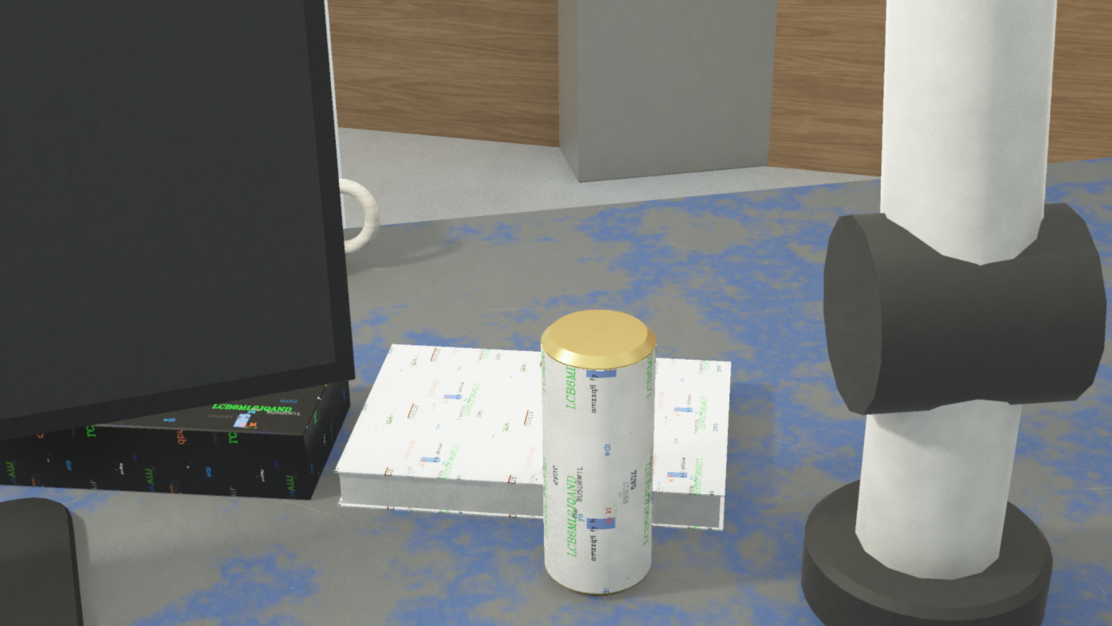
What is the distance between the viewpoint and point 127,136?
0.644m

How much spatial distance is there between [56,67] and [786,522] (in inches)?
16.62

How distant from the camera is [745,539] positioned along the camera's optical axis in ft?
2.551

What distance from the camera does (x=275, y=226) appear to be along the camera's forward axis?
2.245ft

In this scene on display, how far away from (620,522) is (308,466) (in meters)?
0.186

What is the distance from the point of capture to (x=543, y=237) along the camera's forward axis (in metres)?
1.107

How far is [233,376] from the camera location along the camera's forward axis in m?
0.710

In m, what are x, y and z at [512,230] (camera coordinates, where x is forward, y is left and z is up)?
(1.118, 0.032, 0.061)

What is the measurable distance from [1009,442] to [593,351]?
0.188m

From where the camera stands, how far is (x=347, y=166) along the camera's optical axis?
3.460m

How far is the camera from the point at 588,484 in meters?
0.704

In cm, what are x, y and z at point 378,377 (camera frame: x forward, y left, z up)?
(88.3, 10.3, -3.8)

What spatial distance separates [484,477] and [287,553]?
0.108 m

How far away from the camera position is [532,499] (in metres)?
0.791

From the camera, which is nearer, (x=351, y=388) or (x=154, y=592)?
(x=154, y=592)

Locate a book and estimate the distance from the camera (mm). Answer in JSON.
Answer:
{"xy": [491, 437], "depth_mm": 825}

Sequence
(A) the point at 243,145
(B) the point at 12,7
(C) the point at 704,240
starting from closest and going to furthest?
(B) the point at 12,7 → (A) the point at 243,145 → (C) the point at 704,240
